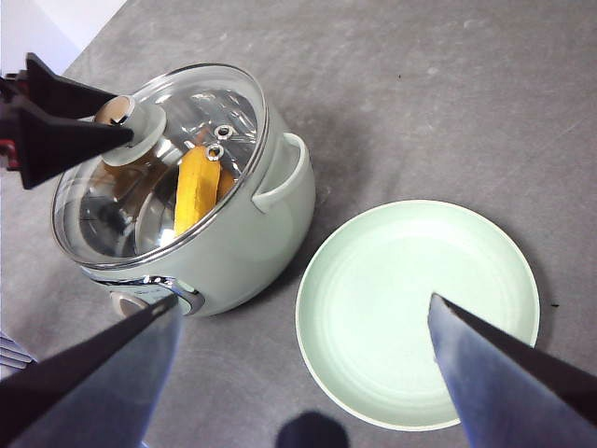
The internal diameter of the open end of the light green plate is 188 mm.
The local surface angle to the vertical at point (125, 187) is 14°.
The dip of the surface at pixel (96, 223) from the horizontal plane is 67°.
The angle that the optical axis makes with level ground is 51°.
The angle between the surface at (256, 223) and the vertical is 3°.
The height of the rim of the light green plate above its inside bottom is 21 mm.
